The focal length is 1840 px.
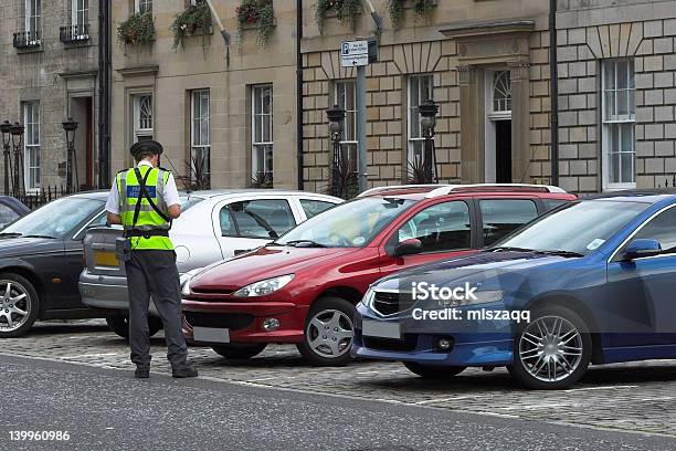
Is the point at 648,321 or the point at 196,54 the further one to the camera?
the point at 196,54

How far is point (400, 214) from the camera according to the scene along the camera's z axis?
1650cm

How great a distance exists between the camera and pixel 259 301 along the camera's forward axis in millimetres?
15766

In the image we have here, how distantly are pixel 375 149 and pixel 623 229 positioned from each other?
22975 mm

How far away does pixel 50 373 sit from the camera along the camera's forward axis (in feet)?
50.8

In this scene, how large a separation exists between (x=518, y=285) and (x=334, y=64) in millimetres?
24715

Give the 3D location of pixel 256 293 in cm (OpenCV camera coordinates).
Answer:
(-70, 58, 1577)

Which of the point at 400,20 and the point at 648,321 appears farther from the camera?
the point at 400,20

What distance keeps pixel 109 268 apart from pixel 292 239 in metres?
2.26

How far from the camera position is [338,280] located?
16.0 metres

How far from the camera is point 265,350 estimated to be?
18.1 m

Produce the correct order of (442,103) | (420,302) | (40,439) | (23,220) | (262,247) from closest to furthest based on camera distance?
(40,439)
(420,302)
(262,247)
(23,220)
(442,103)

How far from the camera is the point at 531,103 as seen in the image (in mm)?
33750

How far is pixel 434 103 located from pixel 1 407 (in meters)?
22.8

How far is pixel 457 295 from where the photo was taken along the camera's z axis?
45.2 ft

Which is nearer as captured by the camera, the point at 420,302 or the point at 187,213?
the point at 420,302

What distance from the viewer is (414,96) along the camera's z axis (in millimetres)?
36656

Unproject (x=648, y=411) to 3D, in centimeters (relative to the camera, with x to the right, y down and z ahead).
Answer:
(212, 127, 1258)

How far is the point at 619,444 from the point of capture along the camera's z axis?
10.8 metres

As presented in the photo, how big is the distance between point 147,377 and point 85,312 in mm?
5056

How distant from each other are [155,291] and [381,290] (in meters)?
2.06

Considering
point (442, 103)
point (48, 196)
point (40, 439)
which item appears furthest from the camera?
point (48, 196)

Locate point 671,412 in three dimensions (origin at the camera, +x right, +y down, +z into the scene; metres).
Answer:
(2.26, 1.27, 12.50)
